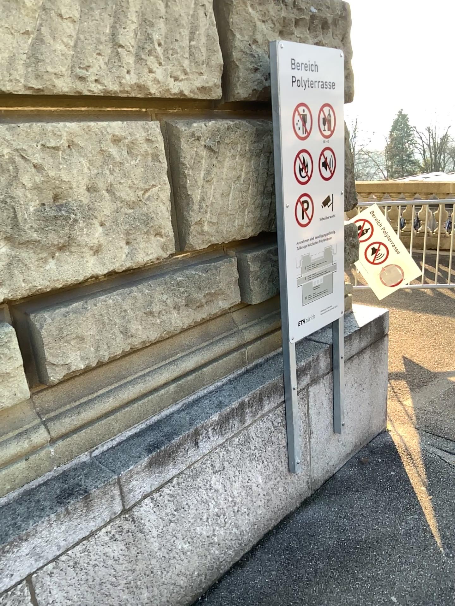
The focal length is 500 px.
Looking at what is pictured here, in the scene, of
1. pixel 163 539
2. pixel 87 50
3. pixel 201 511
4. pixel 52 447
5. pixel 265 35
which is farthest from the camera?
pixel 265 35

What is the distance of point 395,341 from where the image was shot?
4.27 meters

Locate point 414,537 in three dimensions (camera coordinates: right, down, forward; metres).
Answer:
(0.79, 1.01, 2.10)

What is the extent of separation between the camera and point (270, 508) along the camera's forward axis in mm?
2141

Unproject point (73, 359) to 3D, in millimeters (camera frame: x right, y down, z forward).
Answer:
(-445, 185, 1460)

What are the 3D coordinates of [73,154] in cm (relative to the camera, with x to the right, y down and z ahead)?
(-43, -40, 141)

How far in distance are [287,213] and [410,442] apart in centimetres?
140

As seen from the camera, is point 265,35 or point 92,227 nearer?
point 92,227

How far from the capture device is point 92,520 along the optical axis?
1.45 meters

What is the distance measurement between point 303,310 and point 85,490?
1.08 m

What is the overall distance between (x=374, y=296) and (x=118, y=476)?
12.4 feet

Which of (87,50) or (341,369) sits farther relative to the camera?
(341,369)

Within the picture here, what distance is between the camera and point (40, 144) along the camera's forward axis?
1.34 meters

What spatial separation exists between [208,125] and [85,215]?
601 millimetres

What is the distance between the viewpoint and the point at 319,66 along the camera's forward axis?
6.22ft

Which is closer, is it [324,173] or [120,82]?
[120,82]

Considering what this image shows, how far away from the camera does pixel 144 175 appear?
5.25ft

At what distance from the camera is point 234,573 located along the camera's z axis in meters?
1.94

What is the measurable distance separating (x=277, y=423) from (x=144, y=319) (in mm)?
793

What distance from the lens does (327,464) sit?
96.6 inches

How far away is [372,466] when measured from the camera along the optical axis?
256 cm

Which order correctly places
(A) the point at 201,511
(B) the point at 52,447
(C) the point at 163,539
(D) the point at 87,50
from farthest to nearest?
1. (A) the point at 201,511
2. (C) the point at 163,539
3. (B) the point at 52,447
4. (D) the point at 87,50

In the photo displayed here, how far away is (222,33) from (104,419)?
1386mm
